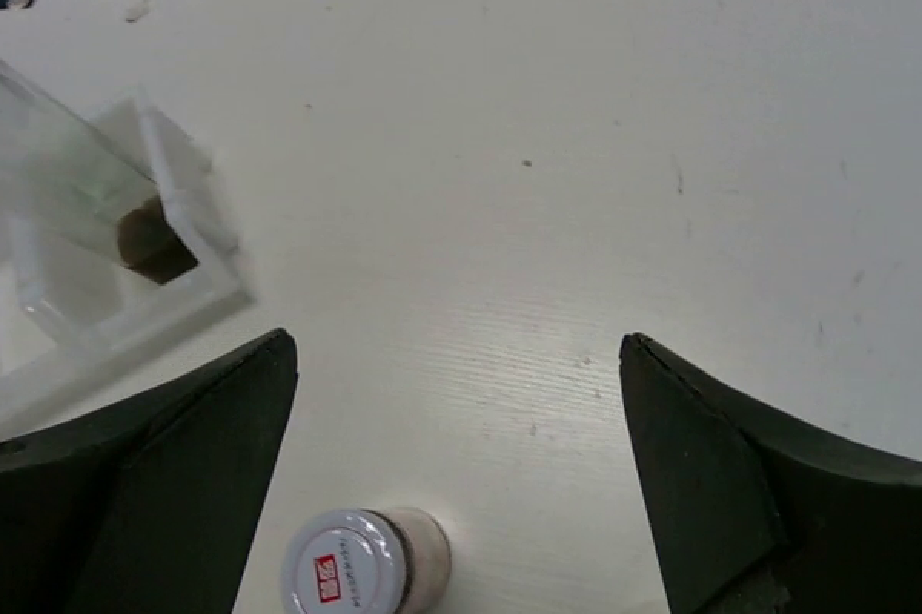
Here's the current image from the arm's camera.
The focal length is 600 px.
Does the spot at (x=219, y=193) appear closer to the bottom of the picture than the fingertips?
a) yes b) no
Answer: b
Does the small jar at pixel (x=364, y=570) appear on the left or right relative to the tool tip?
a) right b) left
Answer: b
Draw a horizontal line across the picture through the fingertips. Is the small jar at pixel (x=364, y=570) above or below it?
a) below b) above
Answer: a
